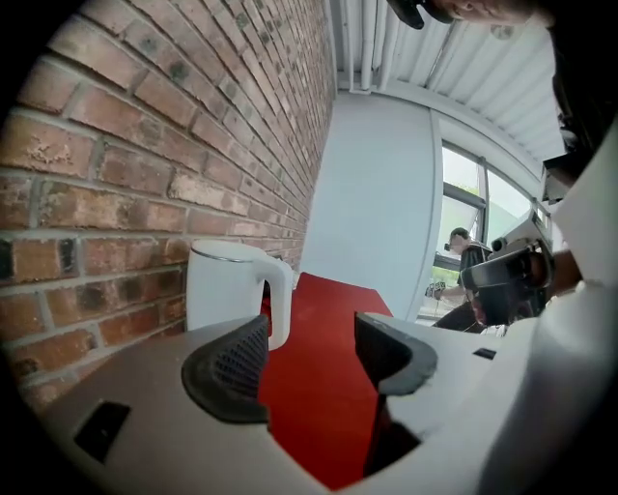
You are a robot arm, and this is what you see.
camera range to the spot at x=340, y=267 (centimeters): 118.5
straight-line distance the spot at x=283, y=182 to the kettle at x=232, y=290 (centimeters): 52.1
more distant: the spot at x=307, y=236 or the kettle at x=232, y=290: spot at x=307, y=236
camera distance difference the spot at x=283, y=182 vs the spot at x=278, y=141 (centimeters): 13.2
camera proximity the spot at x=291, y=164 vs the spot at x=398, y=162: spot at x=291, y=164
depth to the spot at x=333, y=255 (centimeters): 119.5
distance from the spot at x=291, y=164 to the spot at x=278, y=141 (centimeters): 16.0
